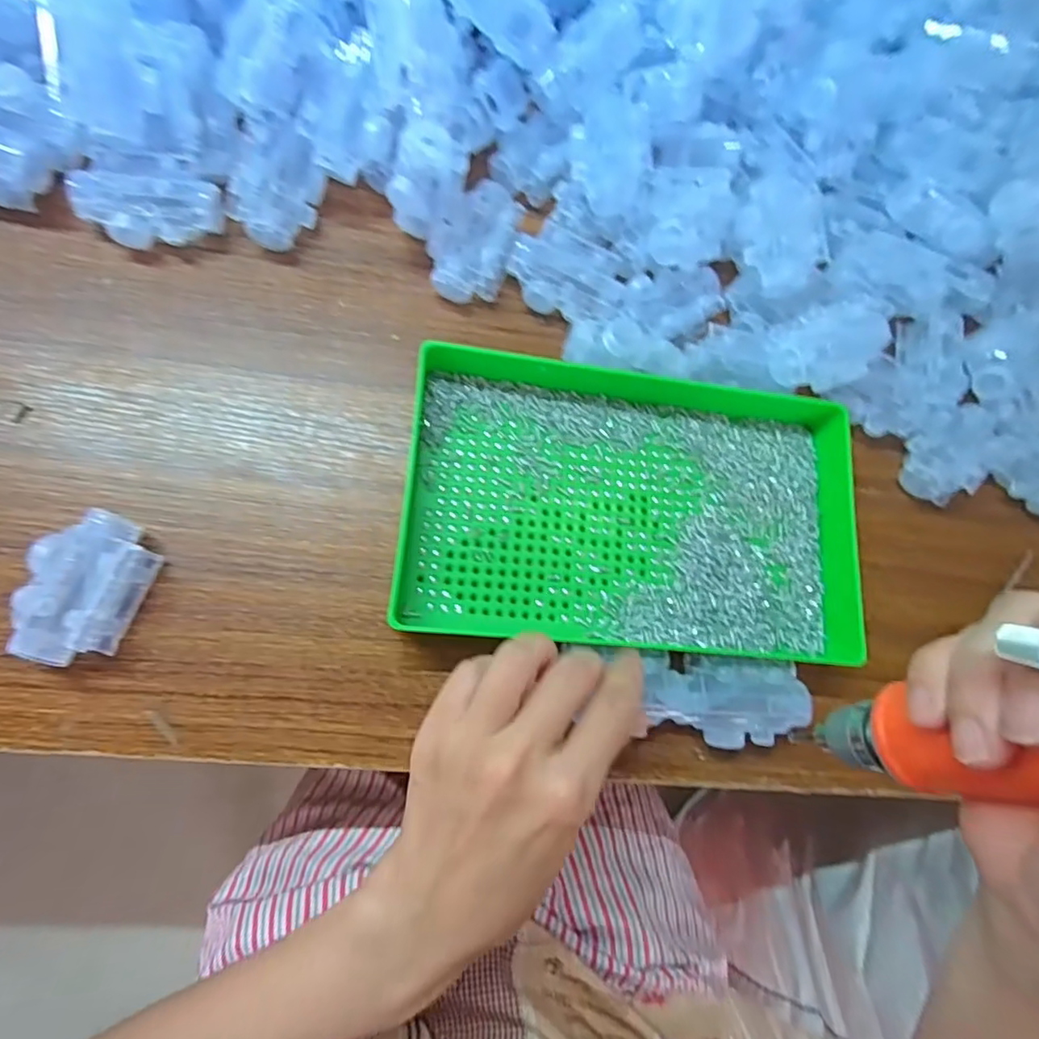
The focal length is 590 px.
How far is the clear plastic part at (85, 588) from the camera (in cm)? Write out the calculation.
Opposite edges: (117, 514), (42, 664)
True span ≈ 7.8 cm
Span in the image = √((117 - 42)² + (664 - 514)²) = 168 px
Depth = focal length · true span / span in the image = 590 · 7.8 / 168 = 27.4 cm
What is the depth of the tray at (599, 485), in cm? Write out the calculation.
Opposite edges: (404, 485), (855, 521)
True span ≈ 24.6 cm
Span in the image = √((855 - 404)² + (521 - 485)²) = 452 px
Depth = focal length · true span / span in the image = 590 · 24.6 / 452 = 32.1 cm
